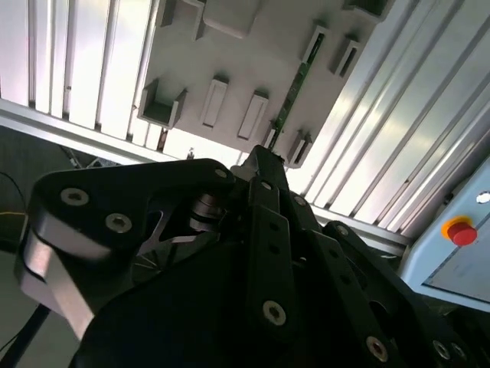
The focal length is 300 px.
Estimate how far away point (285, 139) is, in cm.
36.4
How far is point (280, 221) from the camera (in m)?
0.098
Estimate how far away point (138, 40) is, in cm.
32.0
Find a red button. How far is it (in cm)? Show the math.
Pixel: (462, 234)
Endpoints: (453, 224), (471, 242)
Span in the image = √((471 − 453)² + (242 − 224)²) = 25 px
True span ≈ 2.9 cm
Distance from the camera = focal length × true span ÷ span in the image = 300 × 2.9 ÷ 25 = 34.8 cm
